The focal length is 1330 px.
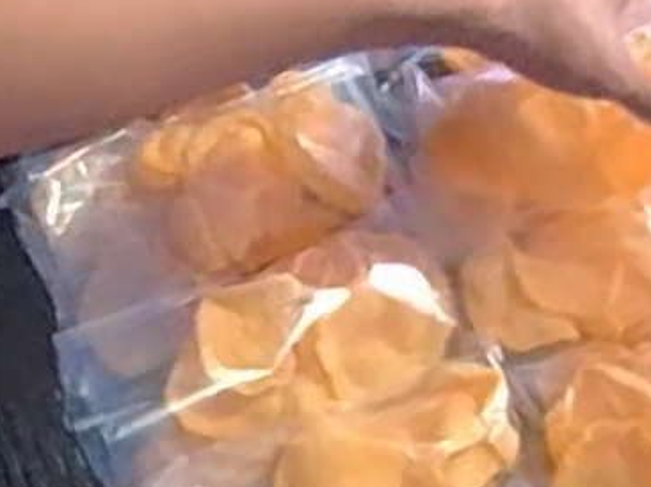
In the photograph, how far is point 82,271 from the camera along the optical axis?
638mm

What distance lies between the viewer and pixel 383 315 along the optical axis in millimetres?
633

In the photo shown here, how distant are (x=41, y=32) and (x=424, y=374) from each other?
294 mm

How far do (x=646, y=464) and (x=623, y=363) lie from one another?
0.049 meters

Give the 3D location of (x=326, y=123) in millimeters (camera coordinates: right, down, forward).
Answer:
(0, -59, 668)

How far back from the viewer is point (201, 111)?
662 mm

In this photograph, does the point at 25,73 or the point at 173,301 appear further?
the point at 173,301

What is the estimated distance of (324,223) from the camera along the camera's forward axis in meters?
0.644

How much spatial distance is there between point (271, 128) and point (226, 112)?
0.025 metres

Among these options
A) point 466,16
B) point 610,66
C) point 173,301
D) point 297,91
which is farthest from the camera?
point 297,91

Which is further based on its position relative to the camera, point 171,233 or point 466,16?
point 171,233

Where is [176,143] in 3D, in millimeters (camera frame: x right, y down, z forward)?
(-72, -49, 646)

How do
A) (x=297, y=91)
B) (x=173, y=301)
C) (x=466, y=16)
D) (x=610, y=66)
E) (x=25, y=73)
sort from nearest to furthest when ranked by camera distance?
(x=25, y=73) < (x=466, y=16) < (x=610, y=66) < (x=173, y=301) < (x=297, y=91)

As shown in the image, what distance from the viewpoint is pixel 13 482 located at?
0.628 m

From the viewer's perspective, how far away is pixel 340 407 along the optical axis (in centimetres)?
61.1

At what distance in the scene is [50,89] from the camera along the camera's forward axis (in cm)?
41.3

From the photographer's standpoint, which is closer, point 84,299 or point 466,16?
point 466,16

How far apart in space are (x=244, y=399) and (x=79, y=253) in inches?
4.41

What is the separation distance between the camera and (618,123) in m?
0.617

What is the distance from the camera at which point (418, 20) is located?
1.575 feet

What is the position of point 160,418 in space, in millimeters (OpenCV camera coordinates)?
(-72, 77, 576)

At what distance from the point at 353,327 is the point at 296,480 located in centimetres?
8.4

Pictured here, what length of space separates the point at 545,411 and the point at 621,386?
0.119 feet
